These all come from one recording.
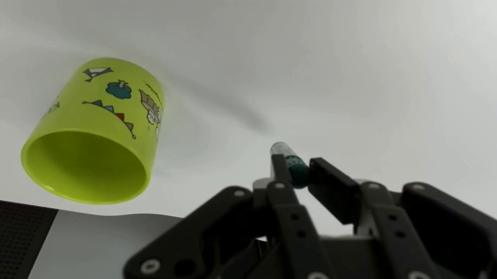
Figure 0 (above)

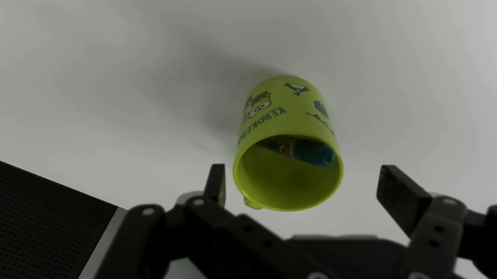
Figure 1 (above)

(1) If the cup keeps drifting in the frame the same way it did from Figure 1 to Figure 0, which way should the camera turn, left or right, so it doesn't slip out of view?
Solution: Left
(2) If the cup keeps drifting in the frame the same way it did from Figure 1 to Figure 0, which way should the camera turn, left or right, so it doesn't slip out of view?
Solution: Left
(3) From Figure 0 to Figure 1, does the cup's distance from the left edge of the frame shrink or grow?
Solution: Grow
